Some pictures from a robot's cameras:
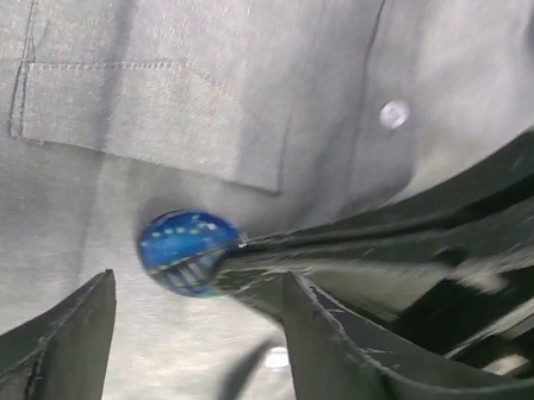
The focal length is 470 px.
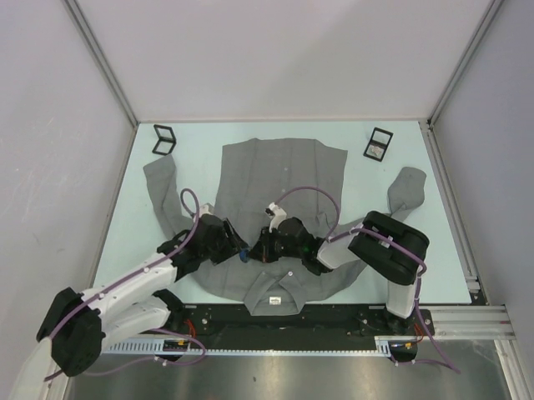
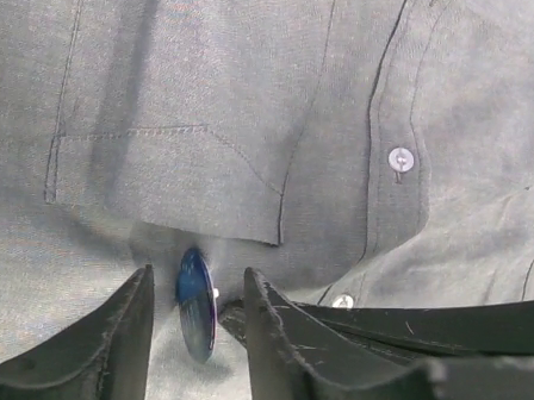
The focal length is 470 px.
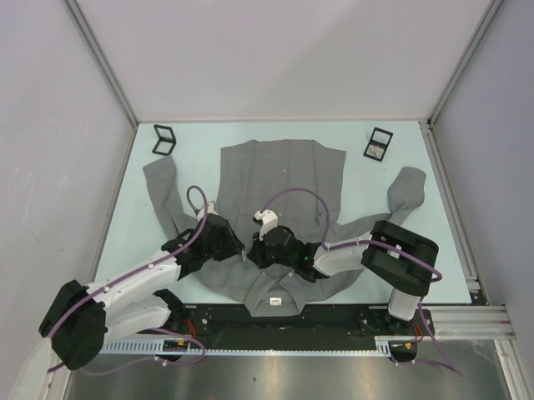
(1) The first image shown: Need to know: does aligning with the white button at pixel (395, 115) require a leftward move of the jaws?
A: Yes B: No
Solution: B
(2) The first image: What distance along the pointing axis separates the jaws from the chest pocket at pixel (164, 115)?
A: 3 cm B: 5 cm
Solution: B
